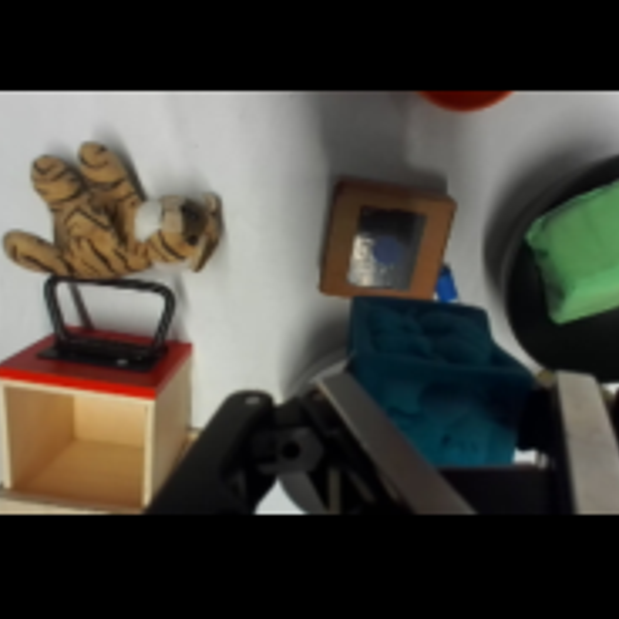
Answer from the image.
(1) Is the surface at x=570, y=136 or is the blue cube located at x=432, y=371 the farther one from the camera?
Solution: The surface at x=570, y=136 is the more distant one.
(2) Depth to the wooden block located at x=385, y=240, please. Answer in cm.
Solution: About 29.8 cm from the camera.
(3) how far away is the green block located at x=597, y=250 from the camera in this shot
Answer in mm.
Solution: The green block located at x=597, y=250 sits about 286 mm away.
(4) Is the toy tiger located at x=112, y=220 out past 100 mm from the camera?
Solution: yes
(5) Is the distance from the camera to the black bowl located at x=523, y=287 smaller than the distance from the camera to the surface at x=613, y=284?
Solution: no
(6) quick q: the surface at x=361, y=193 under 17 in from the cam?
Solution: yes
